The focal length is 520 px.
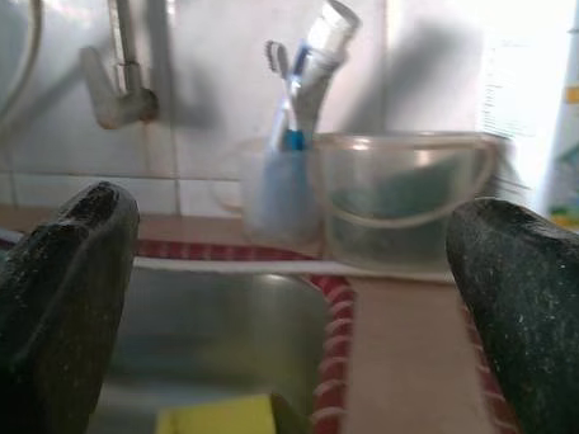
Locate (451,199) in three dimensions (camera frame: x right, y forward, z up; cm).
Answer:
(10.5, 34.0, 1.2)

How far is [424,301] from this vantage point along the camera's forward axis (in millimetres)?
335

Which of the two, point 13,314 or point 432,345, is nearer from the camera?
point 13,314

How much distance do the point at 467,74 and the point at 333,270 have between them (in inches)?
7.66

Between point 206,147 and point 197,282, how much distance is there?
0.132m

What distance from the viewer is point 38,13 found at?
39.1cm

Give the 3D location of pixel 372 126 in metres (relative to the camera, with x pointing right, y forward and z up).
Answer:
(0.071, 0.437, 0.078)

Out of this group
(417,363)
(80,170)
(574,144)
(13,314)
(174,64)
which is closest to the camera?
(13,314)

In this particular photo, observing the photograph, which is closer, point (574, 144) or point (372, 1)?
point (574, 144)

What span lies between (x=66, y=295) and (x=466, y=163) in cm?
31.4

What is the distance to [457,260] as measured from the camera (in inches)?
4.11

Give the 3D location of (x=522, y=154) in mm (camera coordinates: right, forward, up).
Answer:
(151, 339, 42)

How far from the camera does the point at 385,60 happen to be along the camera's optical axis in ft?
1.372

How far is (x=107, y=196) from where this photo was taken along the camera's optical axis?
0.296 ft

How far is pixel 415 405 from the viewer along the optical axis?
0.818ft

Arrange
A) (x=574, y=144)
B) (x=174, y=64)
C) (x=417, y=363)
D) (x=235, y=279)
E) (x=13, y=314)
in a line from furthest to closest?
1. (x=174, y=64)
2. (x=235, y=279)
3. (x=574, y=144)
4. (x=417, y=363)
5. (x=13, y=314)

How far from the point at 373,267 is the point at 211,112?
209 millimetres

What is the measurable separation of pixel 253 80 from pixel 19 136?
0.254 m

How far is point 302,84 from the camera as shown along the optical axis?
35.6 centimetres

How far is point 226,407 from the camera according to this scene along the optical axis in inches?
16.69

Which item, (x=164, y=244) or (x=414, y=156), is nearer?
(x=414, y=156)

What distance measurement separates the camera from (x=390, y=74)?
1.383 feet

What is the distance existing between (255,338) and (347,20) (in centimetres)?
25.1
